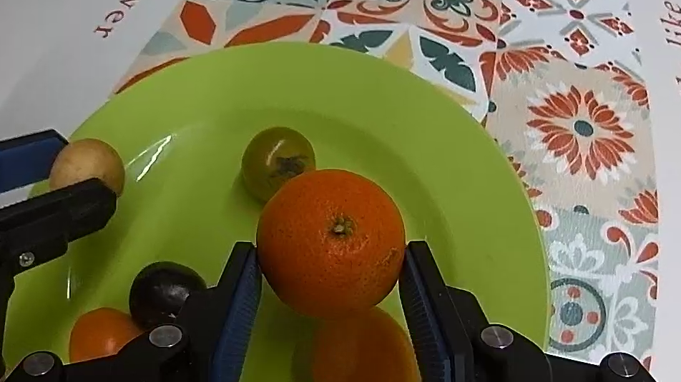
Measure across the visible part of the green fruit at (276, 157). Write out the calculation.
Physical span ≈ 3.0 cm
Endpoints: (242, 181), (305, 138)
Span in pixels = √((305 − 242)² + (181 − 138)²) = 76 px
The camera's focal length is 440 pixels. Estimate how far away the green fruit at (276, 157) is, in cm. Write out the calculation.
Distance = focal length × physical span ÷ span in pixels = 440 × 3.0 ÷ 76 = 17.4 cm
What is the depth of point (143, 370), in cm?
6.6
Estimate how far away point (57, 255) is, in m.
0.11
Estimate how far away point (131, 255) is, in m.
0.17
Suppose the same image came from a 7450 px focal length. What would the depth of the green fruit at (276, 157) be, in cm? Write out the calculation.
Distance = focal length × physical span ÷ span in pixels = 7450 × 3.0 ÷ 76 = 294.1 cm
